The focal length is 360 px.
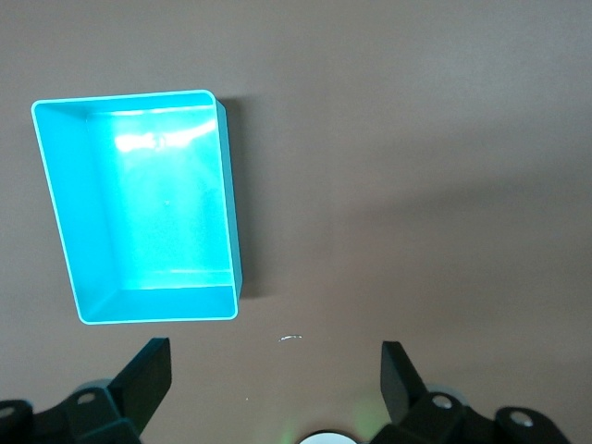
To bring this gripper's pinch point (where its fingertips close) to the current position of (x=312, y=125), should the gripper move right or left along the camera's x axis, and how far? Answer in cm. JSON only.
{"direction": "right", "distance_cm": 3.1}

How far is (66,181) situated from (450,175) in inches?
22.88

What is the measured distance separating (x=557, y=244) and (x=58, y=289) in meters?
0.868

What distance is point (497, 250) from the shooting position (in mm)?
602

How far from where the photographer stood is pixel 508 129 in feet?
1.811

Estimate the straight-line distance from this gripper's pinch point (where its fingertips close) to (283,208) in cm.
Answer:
43.5

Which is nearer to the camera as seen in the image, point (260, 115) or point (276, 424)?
point (260, 115)

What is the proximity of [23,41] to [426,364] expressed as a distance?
2.785ft

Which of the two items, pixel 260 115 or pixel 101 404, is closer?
pixel 101 404

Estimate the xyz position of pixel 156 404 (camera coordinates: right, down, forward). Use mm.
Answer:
(-54, 68, 136)

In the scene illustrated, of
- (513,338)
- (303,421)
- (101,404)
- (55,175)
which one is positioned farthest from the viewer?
(303,421)

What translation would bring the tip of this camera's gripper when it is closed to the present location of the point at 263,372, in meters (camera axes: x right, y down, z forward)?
(-0.057, 0.213, 0.507)

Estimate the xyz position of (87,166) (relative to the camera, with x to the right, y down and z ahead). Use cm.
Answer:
(-33.3, -9.4, 56.0)

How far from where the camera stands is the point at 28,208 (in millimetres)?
596

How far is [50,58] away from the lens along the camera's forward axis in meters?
0.537

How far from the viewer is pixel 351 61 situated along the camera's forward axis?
53.1 cm

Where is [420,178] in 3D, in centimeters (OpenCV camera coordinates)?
(19.5, -7.7, 57.4)

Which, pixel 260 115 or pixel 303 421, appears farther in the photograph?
pixel 303 421

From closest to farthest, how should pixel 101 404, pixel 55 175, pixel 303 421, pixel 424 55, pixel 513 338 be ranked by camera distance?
pixel 101 404
pixel 55 175
pixel 424 55
pixel 513 338
pixel 303 421

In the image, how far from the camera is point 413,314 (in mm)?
636

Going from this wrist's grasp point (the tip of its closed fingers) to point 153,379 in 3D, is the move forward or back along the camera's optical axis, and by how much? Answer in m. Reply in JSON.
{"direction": "back", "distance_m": 0.029}

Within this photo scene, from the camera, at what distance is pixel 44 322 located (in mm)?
651

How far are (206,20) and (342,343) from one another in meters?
0.573

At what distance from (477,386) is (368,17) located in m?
0.669

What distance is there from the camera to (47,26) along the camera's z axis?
52.5 centimetres

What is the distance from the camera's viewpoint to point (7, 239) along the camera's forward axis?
24.04 inches

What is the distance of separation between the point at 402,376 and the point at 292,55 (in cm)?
51.2
